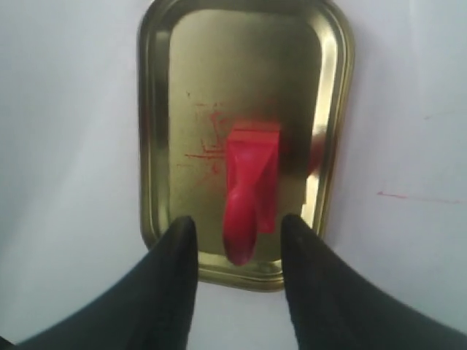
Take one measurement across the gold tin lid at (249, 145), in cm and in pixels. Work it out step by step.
True size ≈ 9.1 cm
Endpoints: (140, 145), (336, 145)
Size in pixels = 336 - 140 = 196 px
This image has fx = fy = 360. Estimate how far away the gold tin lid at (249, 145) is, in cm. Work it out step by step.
Depth = focal length * true size / size in pixels = 360 * 9.1 / 196 = 16.7 cm
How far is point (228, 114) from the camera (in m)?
0.162
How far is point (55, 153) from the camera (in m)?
0.186
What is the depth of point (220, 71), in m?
0.158
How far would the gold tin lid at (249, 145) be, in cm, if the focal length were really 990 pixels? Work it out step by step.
Depth = focal length * true size / size in pixels = 990 * 9.1 / 196 = 46.0 cm
